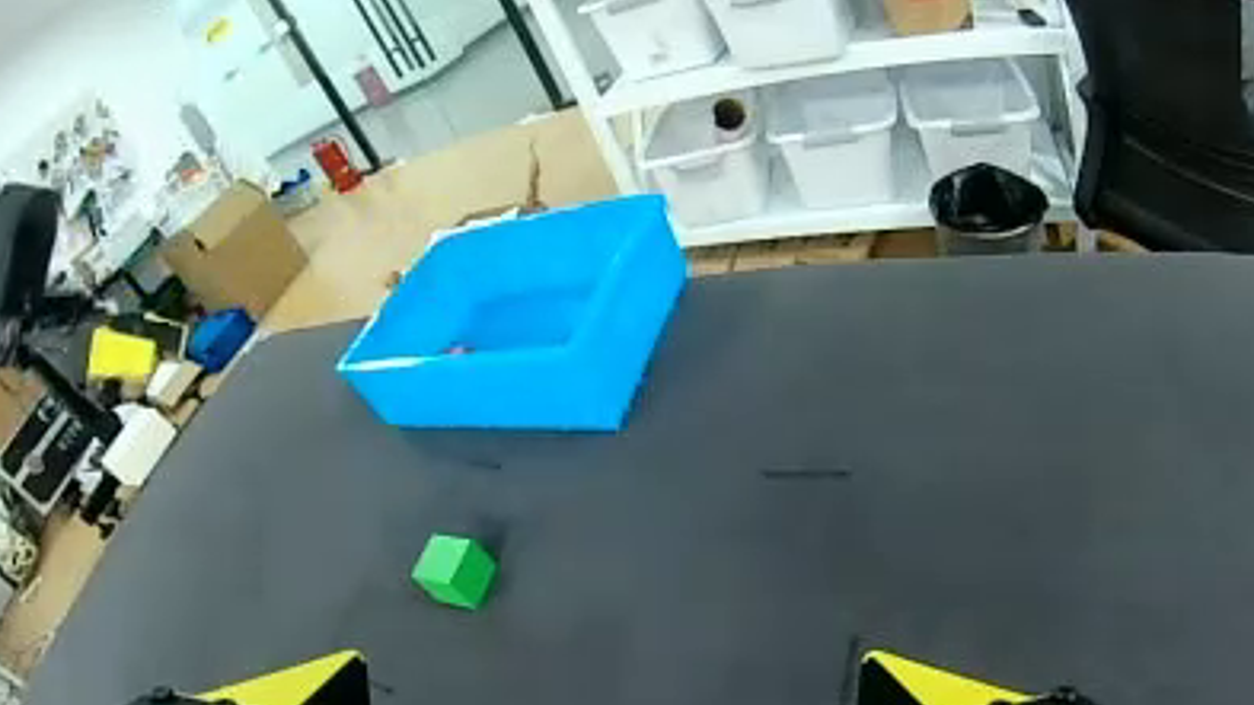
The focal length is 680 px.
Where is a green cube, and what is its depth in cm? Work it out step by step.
Location: (454, 566)
Edge pixels: (422, 554), (494, 589)
Apparent span = √((494 − 422)² + (589 − 554)²) = 80 px
Physical span ≈ 4.5 cm
Depth = focal length × physical span / apparent span = 680 × 4.5 / 80 = 38.2 cm
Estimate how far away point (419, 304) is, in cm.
53.9
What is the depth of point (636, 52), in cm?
137.5
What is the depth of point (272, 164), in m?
4.012
